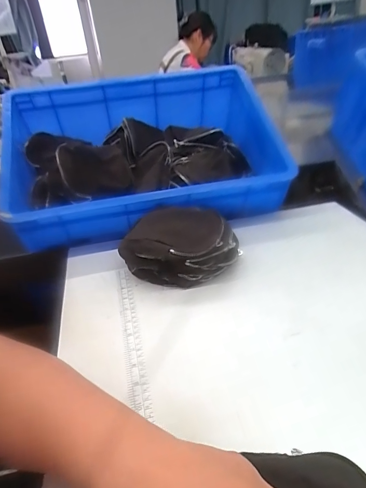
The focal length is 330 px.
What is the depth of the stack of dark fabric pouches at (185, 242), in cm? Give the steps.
Opposite edges: (118, 247), (239, 247)
Real size: about 18.5 cm
Size in pixels = 239 - 118 = 121 px
Distance from the camera = focal length * real size / size in pixels = 330 * 18.5 / 121 = 50.5 cm
